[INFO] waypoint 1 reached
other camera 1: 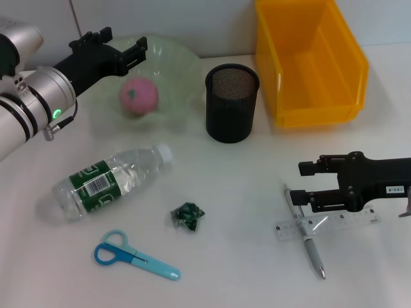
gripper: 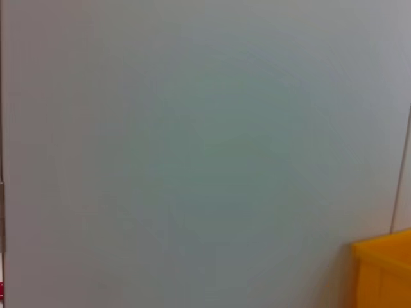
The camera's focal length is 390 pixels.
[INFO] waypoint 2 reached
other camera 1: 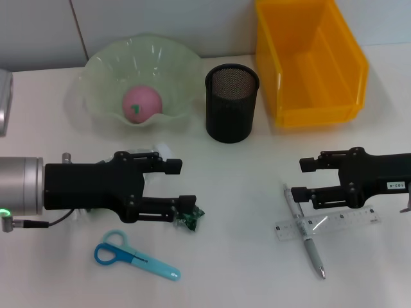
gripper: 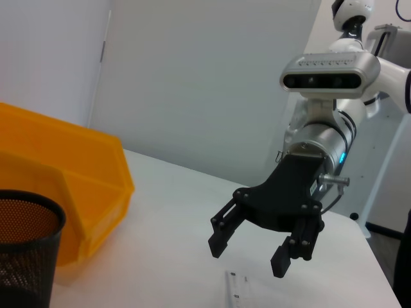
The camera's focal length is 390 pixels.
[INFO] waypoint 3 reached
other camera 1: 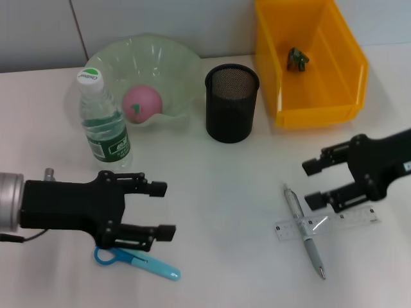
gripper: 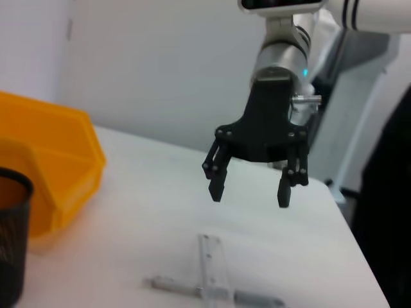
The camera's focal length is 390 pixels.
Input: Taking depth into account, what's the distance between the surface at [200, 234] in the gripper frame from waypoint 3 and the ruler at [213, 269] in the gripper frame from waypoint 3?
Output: about 0.082 m
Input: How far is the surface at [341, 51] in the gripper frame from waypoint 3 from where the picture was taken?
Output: about 1.966 m
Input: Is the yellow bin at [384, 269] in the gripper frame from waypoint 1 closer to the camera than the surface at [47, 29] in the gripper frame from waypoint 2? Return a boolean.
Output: true
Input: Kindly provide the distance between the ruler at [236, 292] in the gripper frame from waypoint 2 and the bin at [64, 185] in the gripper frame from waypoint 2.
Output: about 0.226 m
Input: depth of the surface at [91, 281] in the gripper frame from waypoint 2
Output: about 0.409 m
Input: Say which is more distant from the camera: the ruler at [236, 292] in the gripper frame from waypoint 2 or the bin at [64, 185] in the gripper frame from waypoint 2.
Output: the ruler
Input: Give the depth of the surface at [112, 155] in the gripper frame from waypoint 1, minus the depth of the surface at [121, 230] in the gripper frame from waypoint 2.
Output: -0.252 m
